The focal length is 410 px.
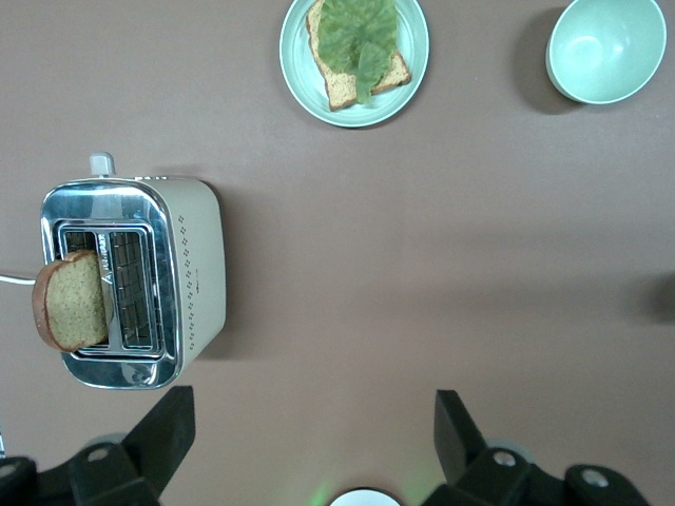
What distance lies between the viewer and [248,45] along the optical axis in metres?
0.572

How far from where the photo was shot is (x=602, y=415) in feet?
2.116

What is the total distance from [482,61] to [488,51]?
0.051ft

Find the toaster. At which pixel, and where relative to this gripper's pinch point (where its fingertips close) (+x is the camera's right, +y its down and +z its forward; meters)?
(138, 280), offset (-0.223, -0.035, 0.305)

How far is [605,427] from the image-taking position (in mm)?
649

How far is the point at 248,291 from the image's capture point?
25.32 inches

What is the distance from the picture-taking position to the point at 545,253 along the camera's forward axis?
1.970ft

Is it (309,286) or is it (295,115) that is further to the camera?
(309,286)

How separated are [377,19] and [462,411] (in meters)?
0.535

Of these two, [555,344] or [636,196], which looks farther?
[555,344]

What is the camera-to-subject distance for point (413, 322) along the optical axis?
24.99 inches

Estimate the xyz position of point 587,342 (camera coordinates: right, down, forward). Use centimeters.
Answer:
(38.0, 13.0, 62.3)

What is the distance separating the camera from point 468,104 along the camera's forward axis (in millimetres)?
568

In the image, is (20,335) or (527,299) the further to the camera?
(20,335)

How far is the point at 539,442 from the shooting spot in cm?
66.1

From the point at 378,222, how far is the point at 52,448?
27.69 inches

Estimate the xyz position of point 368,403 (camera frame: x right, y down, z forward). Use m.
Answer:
(0.045, 0.238, 0.667)

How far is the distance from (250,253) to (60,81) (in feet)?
1.231
